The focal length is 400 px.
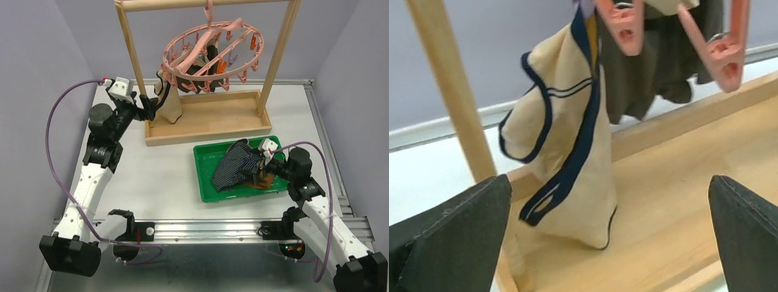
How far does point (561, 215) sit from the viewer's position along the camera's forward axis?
44.5 cm

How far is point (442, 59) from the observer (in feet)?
0.71

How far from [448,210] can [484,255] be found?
0.03m

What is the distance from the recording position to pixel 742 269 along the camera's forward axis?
4.35 inches

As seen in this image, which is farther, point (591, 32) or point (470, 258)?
point (591, 32)

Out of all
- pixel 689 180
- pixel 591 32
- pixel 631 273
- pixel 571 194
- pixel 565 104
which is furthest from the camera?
pixel 689 180

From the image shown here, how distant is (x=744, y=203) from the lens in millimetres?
107

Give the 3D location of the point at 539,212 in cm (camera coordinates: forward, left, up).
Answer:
(42.9, 4.6, -7.0)

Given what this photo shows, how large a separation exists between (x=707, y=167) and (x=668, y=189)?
75 mm

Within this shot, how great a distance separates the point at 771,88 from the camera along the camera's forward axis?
64.5cm

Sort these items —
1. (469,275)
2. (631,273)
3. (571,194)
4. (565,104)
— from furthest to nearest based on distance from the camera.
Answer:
1. (631,273)
2. (571,194)
3. (565,104)
4. (469,275)

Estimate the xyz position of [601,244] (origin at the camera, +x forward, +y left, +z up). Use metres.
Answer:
(0.490, -0.023, -0.121)

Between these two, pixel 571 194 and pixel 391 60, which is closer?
pixel 571 194

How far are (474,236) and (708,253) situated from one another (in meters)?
0.43

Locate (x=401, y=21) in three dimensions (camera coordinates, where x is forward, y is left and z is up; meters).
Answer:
(0.534, 0.234, 0.161)

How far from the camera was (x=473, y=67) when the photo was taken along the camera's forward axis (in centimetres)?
61.6

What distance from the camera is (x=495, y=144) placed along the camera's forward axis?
622mm

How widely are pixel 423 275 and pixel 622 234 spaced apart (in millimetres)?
435

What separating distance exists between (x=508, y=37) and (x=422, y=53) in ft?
0.39

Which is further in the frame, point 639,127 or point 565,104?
point 639,127

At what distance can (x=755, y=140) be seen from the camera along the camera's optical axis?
0.60m

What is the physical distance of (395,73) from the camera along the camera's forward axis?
584mm

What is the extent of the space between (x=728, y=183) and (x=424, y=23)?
0.16 meters
